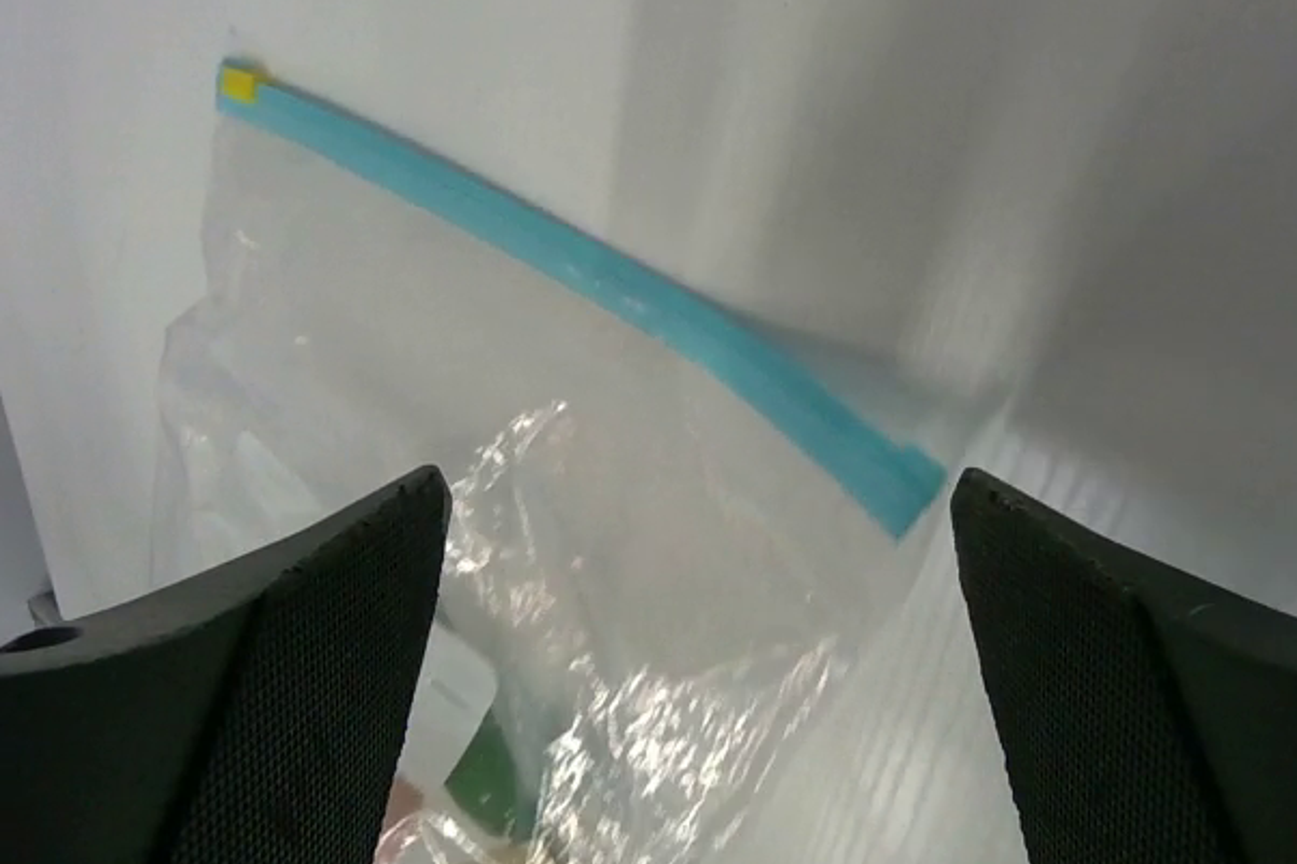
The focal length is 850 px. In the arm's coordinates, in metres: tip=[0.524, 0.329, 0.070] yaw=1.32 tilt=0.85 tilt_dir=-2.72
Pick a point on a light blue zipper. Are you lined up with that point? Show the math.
Light blue zipper: pixel (893, 479)
Where the gripper would land, going straight down: (793, 480)
Error right in the image ≈ 0.022 m
Error up in the image ≈ 0.004 m
Image right, in the arm's axes = (cos(yaw), sin(yaw)) = (cos(1.32), sin(1.32)) = (0.248, 0.969)
Image up, in the arm's axes = (-sin(yaw), cos(yaw)) = (-0.969, 0.248)
Move = error right * image right + error up * image up = 0.022 * (0.248, 0.969) + 0.004 * (-0.969, 0.248) = (0.002, 0.022) m
Target = tip + move = (0.524, 0.329) + (0.002, 0.022) = (0.526, 0.351) m
Length of the move = sqrt(0.002^2 + 0.022^2) = 0.022 m
Lined up (within 0.02 m)? 0.022 >= 0.02, so no
